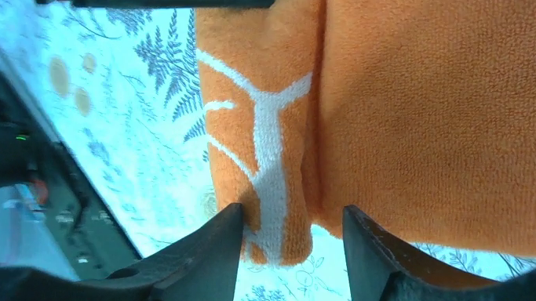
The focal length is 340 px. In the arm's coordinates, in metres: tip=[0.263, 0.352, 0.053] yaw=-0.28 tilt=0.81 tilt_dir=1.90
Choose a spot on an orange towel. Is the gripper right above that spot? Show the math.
Orange towel: at (412, 96)
Going straight down, the gripper lands at: (292, 209)
Error right in the image ≈ 0.041 m
Error up in the image ≈ 0.049 m
Image right, in the arm's axes = (cos(yaw), sin(yaw)) = (cos(-0.28), sin(-0.28)) = (0.961, -0.276)
Image up, in the arm's axes = (-sin(yaw), cos(yaw)) = (0.276, 0.961)
Move = error right · image right + error up · image up = 0.041 · (0.961, -0.276) + 0.049 · (0.276, 0.961) = (0.053, 0.036) m
Target = tip + move = (0.263, 0.352) + (0.053, 0.036) = (0.316, 0.388) m
Length of the move = √(0.053² + 0.036²) = 0.064 m
Lined up (within 0.02 m)? 0.064 ≥ 0.02, so no
